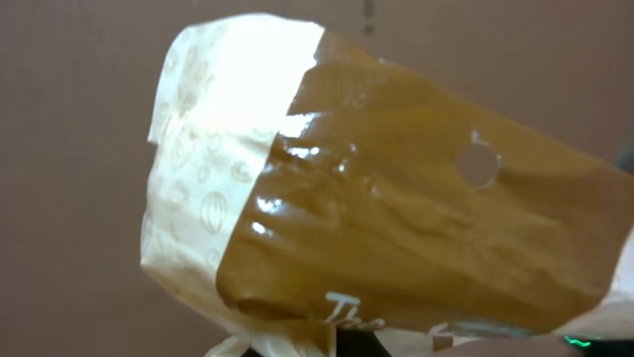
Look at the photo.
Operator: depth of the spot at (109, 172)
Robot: 366 mm
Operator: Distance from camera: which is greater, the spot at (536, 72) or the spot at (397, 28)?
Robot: The spot at (536, 72)
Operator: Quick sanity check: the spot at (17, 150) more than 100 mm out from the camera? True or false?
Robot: True
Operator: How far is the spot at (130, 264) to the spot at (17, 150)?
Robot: 186 mm
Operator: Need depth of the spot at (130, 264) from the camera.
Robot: 430 mm
